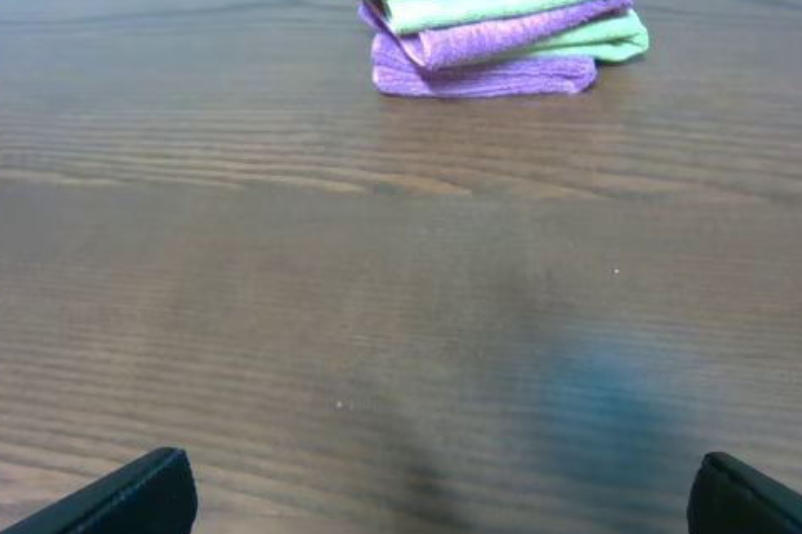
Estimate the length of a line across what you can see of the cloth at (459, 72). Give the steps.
Real span ≈ 14.1 cm
Endpoints: (374, 62), (585, 87)
Apparent span = √((585 - 374)² + (87 - 62)²) = 212 px
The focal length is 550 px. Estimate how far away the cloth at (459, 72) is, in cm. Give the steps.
Depth = focal length · real span / apparent span = 550 · 14.1 / 212 = 36.6 cm
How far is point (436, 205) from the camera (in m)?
0.31
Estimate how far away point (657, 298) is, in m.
0.26
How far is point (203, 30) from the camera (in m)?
0.47
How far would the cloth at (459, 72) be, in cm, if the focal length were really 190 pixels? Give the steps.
Depth = focal length · real span / apparent span = 190 · 14.1 / 212 = 12.6 cm
